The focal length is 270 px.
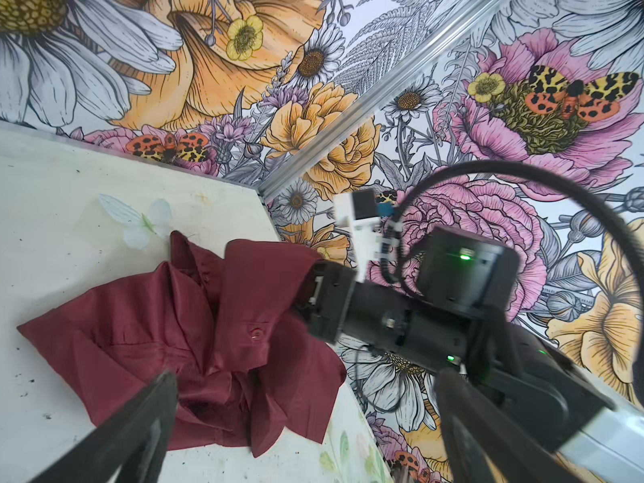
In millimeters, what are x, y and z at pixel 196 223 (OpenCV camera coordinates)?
(-225, -31, 470)

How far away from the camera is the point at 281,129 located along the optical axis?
1.980 ft

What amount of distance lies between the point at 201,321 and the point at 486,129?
63.2 centimetres

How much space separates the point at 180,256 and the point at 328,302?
0.25 metres

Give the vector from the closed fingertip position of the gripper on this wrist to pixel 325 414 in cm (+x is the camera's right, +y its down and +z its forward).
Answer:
(1.0, 19.7, 32.5)

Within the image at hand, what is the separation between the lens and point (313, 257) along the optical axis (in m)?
0.29

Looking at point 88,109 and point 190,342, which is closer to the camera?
point 190,342

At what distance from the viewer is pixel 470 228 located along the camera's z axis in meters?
0.60

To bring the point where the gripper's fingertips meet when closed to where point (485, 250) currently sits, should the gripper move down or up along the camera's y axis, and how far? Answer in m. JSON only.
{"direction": "up", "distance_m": 0.041}

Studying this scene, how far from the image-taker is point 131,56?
32.3 centimetres

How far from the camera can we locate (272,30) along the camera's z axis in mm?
396

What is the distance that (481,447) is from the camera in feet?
0.27

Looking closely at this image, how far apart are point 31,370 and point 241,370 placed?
176 millimetres

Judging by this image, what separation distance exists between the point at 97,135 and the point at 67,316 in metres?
0.28

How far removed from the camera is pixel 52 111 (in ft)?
1.08

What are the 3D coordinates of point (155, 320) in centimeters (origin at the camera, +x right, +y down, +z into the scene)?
(-17.1, 7.5, 27.2)

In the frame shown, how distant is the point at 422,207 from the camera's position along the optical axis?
633 millimetres

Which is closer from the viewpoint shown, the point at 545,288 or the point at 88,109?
the point at 88,109

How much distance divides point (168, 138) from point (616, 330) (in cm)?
85.3

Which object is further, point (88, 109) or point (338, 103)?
point (338, 103)

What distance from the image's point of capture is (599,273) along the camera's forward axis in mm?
520

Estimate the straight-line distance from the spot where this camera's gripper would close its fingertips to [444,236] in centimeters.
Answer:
18.3

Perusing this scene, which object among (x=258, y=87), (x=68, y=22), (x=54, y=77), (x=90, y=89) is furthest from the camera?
(x=258, y=87)

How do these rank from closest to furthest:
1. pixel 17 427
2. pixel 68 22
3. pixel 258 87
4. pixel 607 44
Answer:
pixel 17 427 → pixel 68 22 → pixel 258 87 → pixel 607 44

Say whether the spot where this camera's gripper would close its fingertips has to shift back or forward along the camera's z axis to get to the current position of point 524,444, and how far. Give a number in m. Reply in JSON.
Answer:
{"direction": "back", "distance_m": 0.026}

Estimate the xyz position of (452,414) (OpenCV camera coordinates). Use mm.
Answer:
(43, 53, 94)

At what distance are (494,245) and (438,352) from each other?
97 millimetres
